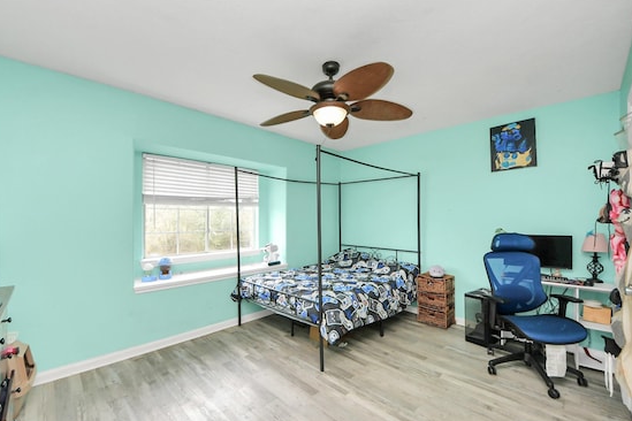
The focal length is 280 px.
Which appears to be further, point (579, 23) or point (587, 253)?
point (587, 253)

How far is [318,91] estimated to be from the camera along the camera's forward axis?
75.1 inches

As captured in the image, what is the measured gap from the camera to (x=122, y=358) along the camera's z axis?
102 inches

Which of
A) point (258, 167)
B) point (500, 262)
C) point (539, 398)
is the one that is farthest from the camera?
point (258, 167)

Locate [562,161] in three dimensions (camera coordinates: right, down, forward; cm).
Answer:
(254, -50, 303)

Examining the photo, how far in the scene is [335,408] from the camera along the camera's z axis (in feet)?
6.41

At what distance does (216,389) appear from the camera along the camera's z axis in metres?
2.16

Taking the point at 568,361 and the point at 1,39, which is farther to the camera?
the point at 568,361

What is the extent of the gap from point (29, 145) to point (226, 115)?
179 cm

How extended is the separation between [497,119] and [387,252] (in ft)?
7.37

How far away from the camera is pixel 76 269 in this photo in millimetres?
2373

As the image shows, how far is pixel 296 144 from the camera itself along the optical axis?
4355 mm

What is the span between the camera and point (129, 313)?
8.72ft

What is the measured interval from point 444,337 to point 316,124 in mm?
2977

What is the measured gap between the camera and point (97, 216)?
249 centimetres

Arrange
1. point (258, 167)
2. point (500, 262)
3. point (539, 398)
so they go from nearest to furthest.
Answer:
point (539, 398) < point (500, 262) < point (258, 167)

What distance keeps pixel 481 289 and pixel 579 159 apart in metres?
1.67

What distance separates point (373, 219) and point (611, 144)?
2.70m

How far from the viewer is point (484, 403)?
2035 millimetres

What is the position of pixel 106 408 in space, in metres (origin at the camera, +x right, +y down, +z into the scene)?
(-1.49, 1.41, 1.91)

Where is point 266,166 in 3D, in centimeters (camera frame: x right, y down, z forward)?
(-73, -63, 406)

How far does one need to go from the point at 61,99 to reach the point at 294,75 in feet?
6.49
